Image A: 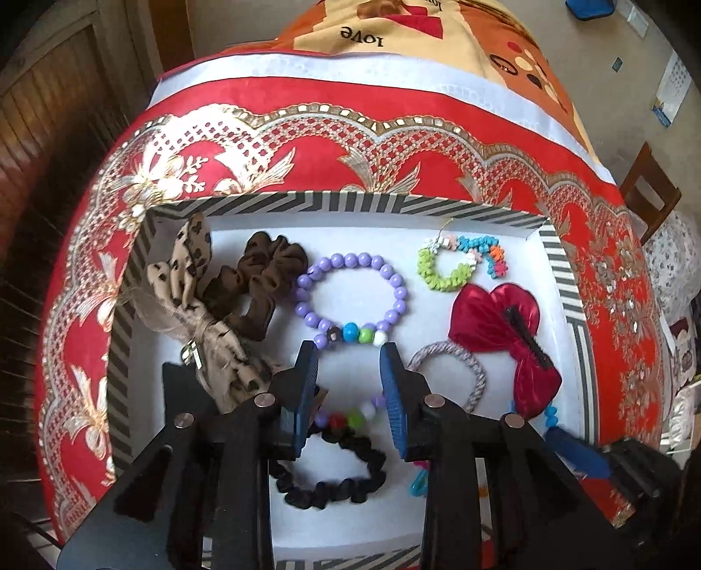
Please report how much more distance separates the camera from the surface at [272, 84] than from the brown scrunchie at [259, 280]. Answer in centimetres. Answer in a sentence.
Compared with the brown scrunchie at [259, 280], the surface at [272, 84] is farther from the lens by 5.3 cm.
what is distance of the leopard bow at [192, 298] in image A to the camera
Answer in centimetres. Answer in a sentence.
The range from the camera to the leopard bow at [192, 298] in image A is 13.2 cm.
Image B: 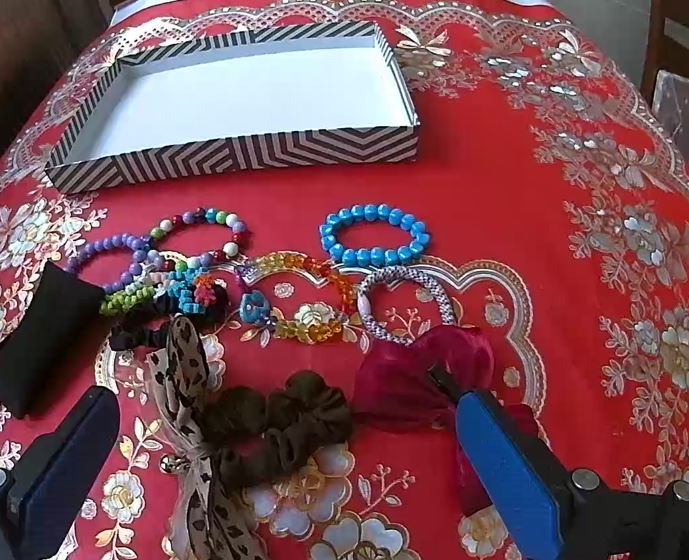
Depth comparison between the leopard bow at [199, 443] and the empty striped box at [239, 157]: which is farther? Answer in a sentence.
Comparing the leopard bow at [199, 443] with the empty striped box at [239, 157], the object at greater depth is the empty striped box.
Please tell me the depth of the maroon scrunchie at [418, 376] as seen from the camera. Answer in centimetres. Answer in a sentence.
The range from the camera to the maroon scrunchie at [418, 376] is 20.7 cm.
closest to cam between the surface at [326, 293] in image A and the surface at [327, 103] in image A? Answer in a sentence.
For the surface at [326, 293] in image A versus the surface at [327, 103] in image A, closer to the camera is the surface at [326, 293] in image A.
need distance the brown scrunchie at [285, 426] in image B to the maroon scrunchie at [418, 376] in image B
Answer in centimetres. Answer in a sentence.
The direct distance between the brown scrunchie at [285, 426] in image B and the maroon scrunchie at [418, 376] in image B works out to 7.2 cm.
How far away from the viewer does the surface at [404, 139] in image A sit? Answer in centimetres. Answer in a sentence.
Relative to the camera, the surface at [404, 139] in image A sits at a depth of 20.8 cm.
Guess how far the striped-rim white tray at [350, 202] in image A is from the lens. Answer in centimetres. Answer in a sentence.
The camera is separated from the striped-rim white tray at [350, 202] in image A by 17.1 cm.
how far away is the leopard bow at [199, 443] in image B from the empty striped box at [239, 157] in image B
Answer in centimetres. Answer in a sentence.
The Euclidean distance from the empty striped box at [239, 157] in image B to the leopard bow at [199, 443] in image B measures 21.4 cm.
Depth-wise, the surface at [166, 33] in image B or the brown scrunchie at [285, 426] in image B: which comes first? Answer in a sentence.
Comparing how far the surface at [166, 33] in image B and the brown scrunchie at [285, 426] in image B are from the camera, the nearer is the brown scrunchie at [285, 426] in image B.
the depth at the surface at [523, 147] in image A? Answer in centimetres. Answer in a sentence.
Relative to the camera, the surface at [523, 147] in image A sits at a depth of 22.9 cm.
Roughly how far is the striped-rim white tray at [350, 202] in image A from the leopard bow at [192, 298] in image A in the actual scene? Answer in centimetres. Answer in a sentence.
The leopard bow at [192, 298] in image A lies at a distance from the striped-rim white tray at [350, 202] in image A of about 11.4 cm.
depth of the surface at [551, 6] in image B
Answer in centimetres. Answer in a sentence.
Looking through the camera, the surface at [551, 6] in image B is about 46.9 cm away.
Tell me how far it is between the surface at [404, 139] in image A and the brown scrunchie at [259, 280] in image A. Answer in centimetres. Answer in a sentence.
The segment joining the surface at [404, 139] in image A and the brown scrunchie at [259, 280] in image A has a length of 17.1 cm.
